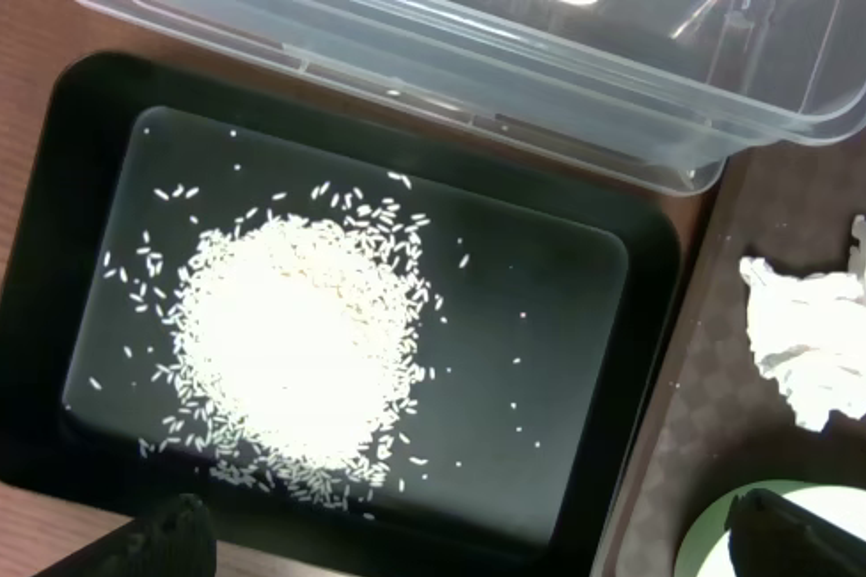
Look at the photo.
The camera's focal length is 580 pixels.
Q1. What's the overall length of the black tray seen at 501,561?
A1. Maybe 10.9 inches.

Q2. what is distance of the black tray seen at 501,561 to the camera
A2. I'd say 11.0 inches.

Q3. Compared to 4 inches, is the black tray seen at 501,561 wider?
A3. Yes

